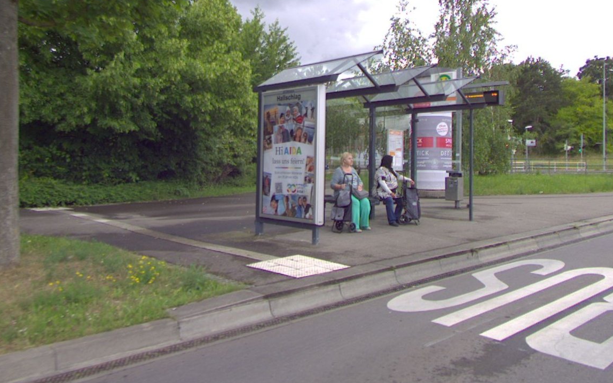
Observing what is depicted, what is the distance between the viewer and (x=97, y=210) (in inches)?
471

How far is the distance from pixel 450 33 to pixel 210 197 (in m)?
10.6

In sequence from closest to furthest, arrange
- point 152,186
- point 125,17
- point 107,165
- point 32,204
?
point 125,17, point 32,204, point 107,165, point 152,186

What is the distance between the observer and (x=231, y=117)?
1654cm

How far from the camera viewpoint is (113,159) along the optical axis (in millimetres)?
15900

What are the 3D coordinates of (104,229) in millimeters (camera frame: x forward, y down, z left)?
(9296, 654, 3620)

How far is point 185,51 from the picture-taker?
51.0 feet

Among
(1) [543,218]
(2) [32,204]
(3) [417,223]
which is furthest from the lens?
(2) [32,204]

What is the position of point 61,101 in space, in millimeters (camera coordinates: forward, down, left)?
(14015, -2391, 6824)

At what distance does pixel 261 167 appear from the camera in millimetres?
8636

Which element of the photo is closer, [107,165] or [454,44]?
[107,165]

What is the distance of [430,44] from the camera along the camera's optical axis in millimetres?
23898

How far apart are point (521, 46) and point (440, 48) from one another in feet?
35.9

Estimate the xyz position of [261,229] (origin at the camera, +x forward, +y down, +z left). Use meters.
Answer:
(8.74, 0.60, 0.75)

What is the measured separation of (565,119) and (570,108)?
3.24 m

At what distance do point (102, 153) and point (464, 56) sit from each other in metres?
14.1

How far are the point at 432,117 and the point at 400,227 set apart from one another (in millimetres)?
8780

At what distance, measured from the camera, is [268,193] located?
853cm

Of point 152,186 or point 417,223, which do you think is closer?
point 417,223

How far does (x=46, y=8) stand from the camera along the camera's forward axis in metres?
6.11

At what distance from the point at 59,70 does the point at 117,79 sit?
2.39 m

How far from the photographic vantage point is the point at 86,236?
27.8ft

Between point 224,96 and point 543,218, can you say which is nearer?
point 543,218
